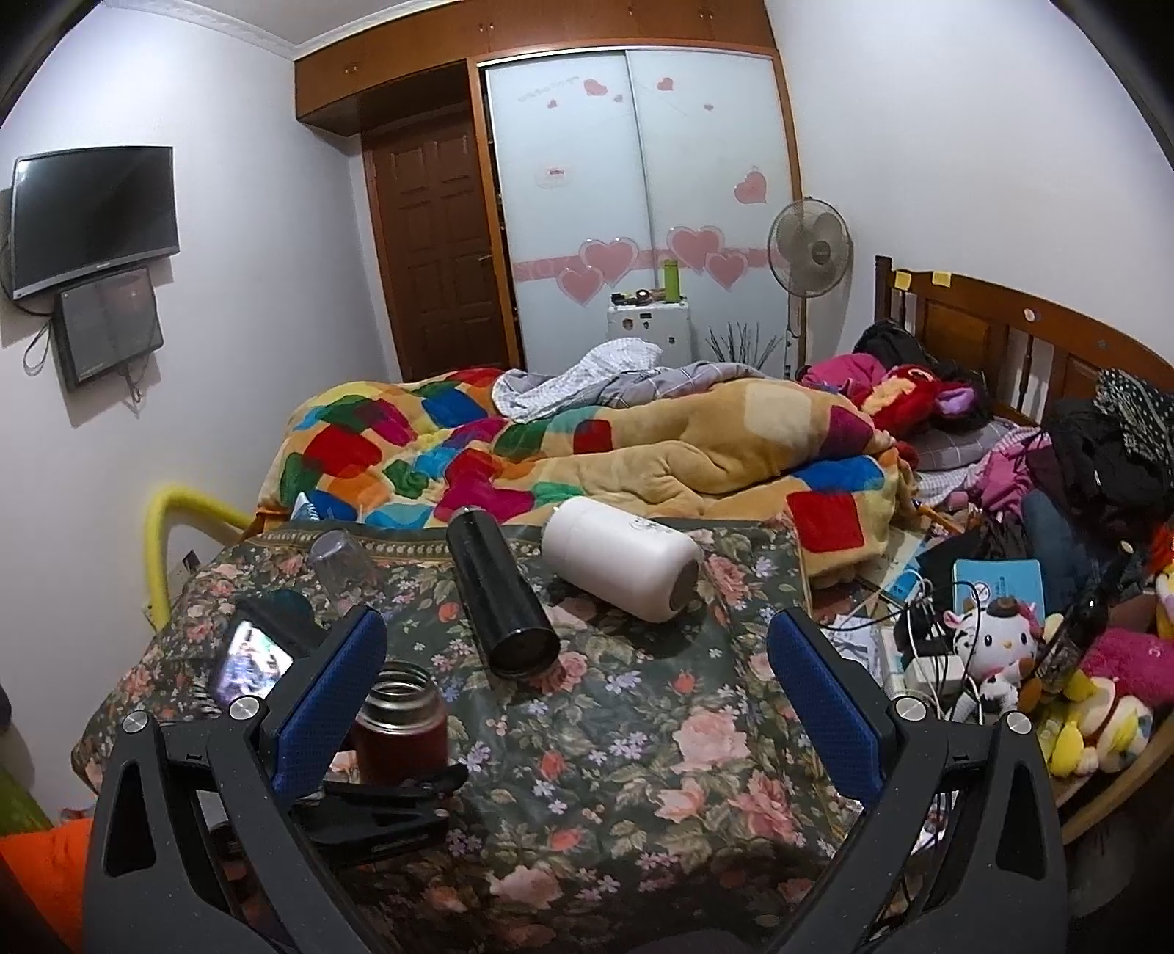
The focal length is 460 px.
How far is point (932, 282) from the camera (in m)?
0.943
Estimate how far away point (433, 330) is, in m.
2.766
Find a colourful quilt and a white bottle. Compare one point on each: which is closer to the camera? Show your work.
Colourful quilt: at (376, 455), depth ≈ 89.1 cm
White bottle: at (629, 561), depth ≈ 36.6 cm
Comparison: 36.6 < 89.1
Closer: white bottle
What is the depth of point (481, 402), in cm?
116.3
